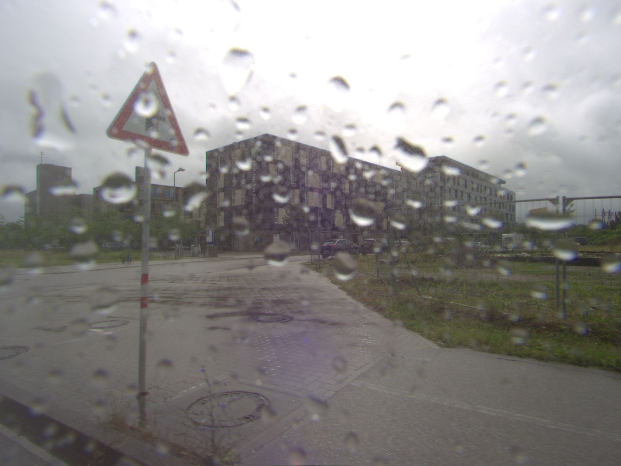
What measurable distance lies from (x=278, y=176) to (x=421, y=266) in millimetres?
39316

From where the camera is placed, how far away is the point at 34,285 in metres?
13.7

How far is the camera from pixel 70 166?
2.99m

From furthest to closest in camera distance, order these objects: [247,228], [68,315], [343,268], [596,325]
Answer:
1. [247,228]
2. [343,268]
3. [68,315]
4. [596,325]

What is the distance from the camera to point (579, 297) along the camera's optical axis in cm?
1012

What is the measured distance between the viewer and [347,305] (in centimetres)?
797

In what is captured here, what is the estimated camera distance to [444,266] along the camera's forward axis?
18538mm

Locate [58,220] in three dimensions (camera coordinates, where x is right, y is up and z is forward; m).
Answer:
(-35.03, 1.62, 52.74)

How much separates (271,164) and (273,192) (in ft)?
12.7

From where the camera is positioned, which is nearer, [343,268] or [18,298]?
[18,298]

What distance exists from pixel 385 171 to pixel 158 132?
252ft

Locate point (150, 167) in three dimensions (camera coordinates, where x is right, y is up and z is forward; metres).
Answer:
(-1.52, 0.60, 3.62)

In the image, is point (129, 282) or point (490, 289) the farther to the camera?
point (129, 282)

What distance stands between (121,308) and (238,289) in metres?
3.89

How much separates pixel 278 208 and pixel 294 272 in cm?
3936

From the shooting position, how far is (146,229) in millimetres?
68025

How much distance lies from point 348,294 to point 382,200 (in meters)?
69.0

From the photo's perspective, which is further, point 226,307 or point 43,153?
point 226,307

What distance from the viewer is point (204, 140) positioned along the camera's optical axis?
12.1ft

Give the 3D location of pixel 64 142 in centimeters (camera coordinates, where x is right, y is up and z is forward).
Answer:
(-191, 67, 296)

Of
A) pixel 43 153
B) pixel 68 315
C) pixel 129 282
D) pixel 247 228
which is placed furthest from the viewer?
pixel 247 228

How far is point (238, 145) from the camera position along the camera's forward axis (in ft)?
12.4

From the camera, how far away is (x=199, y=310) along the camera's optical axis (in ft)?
24.9
